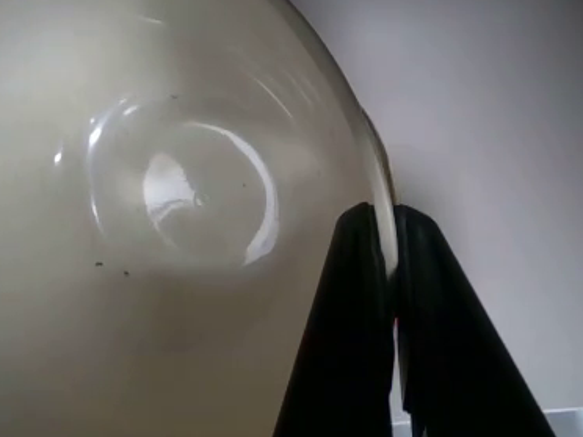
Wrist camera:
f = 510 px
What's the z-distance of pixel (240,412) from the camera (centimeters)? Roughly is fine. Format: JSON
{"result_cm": 17}
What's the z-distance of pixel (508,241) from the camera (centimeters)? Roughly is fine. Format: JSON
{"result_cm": 21}
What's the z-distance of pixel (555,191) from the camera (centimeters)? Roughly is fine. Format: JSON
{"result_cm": 20}
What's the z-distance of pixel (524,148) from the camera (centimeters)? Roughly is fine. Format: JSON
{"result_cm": 21}
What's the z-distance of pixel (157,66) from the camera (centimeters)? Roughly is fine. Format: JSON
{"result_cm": 19}
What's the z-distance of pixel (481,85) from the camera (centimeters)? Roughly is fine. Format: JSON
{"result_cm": 21}
